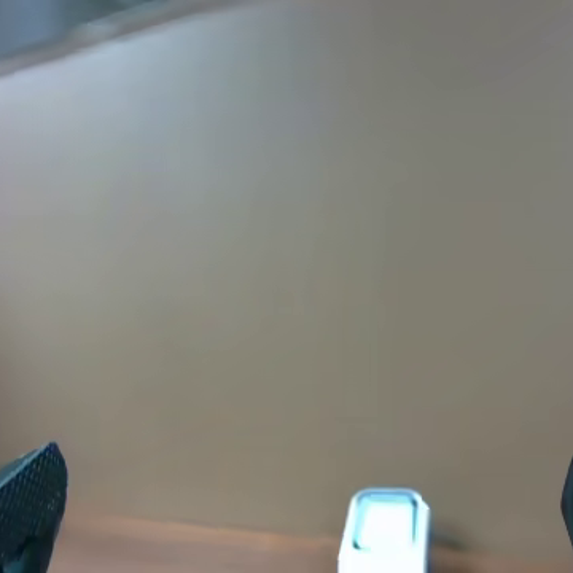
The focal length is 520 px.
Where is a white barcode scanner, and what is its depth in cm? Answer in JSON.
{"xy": [385, 540], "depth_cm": 56.0}
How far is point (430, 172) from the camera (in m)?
0.628
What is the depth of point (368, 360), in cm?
67.4
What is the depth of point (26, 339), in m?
0.892
